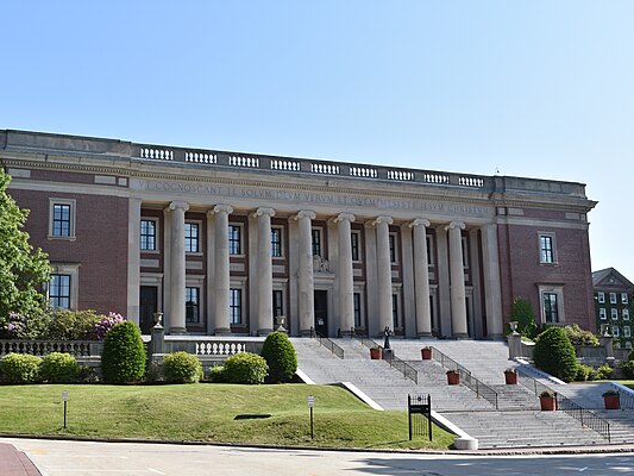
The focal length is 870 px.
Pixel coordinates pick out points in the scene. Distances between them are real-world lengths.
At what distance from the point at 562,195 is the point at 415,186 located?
11.4 meters

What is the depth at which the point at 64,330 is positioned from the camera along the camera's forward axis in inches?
1671

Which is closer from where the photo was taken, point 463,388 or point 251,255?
point 463,388

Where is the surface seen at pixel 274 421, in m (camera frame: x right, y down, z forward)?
(-1.36, 5.85, 27.68)

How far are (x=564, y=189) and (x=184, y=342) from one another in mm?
32952

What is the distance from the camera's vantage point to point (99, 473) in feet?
55.0

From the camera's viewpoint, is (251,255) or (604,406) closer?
(604,406)

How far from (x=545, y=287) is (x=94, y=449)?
42.0 meters

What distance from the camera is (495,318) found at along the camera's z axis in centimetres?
5748

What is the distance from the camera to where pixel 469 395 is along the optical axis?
3764 cm

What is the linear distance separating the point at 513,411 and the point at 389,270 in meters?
22.4

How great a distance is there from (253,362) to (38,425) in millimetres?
12391

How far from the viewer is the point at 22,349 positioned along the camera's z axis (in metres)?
39.1

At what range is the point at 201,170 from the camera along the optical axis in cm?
5130

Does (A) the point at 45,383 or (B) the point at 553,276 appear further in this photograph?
(B) the point at 553,276

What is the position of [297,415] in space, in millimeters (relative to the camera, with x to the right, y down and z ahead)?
(-618, 5769, 28200)

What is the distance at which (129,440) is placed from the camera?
26.0m

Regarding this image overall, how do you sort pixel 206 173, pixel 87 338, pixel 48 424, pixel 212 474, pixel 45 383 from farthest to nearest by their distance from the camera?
pixel 206 173, pixel 87 338, pixel 45 383, pixel 48 424, pixel 212 474

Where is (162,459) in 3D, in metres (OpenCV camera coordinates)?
(-3.59, 5.15, 20.17)

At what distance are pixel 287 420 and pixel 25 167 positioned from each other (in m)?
26.6

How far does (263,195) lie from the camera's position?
5314 centimetres

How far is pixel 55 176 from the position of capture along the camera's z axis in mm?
48068

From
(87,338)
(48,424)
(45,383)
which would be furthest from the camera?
(87,338)
